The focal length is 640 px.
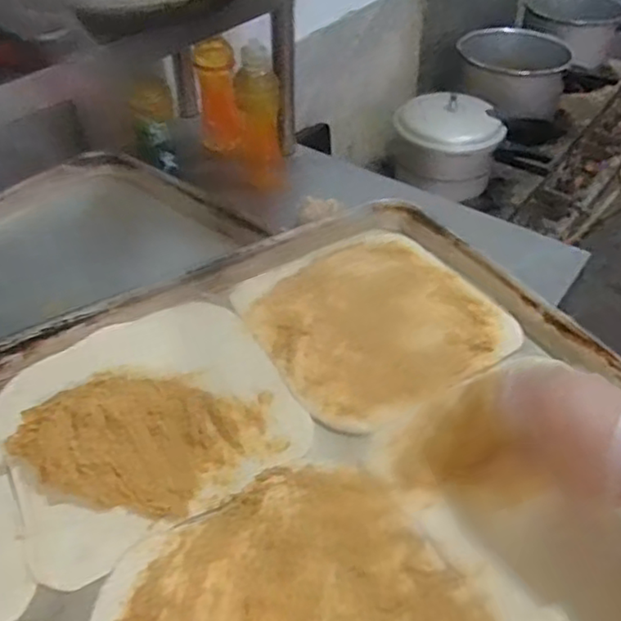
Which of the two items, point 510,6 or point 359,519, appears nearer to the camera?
point 359,519

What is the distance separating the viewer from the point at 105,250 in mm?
686

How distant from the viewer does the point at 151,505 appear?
0.407m

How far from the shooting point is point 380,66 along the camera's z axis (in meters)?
1.828

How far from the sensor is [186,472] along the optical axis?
42.7 centimetres

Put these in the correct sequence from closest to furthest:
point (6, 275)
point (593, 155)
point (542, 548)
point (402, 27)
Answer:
point (542, 548) < point (6, 275) < point (402, 27) < point (593, 155)

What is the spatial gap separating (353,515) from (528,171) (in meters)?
1.636

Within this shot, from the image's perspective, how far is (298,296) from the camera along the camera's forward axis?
21.96 inches

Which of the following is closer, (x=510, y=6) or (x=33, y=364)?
(x=33, y=364)

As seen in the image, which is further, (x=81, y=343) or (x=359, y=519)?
(x=81, y=343)

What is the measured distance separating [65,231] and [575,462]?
21.35 inches

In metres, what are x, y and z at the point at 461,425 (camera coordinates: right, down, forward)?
(0.103, 0.079, 0.441)

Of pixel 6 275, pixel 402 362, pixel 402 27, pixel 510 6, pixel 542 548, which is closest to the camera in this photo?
pixel 542 548

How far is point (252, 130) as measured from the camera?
988 mm

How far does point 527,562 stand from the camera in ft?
1.330

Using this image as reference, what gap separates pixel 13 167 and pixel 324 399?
82.0 centimetres

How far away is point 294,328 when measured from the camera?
1.722 feet

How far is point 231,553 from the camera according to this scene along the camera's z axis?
1.276ft

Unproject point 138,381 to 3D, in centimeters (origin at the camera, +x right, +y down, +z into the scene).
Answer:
(-12.4, 5.1, 46.3)

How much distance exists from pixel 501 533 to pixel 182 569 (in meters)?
0.200

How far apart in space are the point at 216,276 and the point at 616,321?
6.202 feet

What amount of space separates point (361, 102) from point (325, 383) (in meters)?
1.479

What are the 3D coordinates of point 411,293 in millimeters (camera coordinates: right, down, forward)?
(87, -15, 553)
